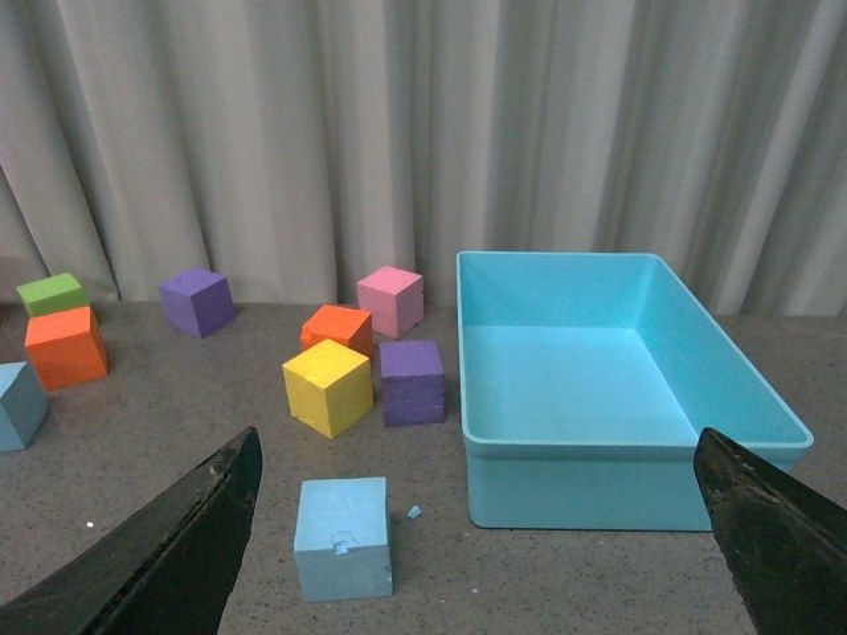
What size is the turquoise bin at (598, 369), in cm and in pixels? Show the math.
Physical size ~ 28.6 cm
Edges: (460, 389), (775, 393)
Apparent size = sqrt((775 - 460)**2 + (393 - 389)**2) = 315 px
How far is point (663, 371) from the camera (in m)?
0.582
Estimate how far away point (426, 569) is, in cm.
38.5
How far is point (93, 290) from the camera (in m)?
0.738
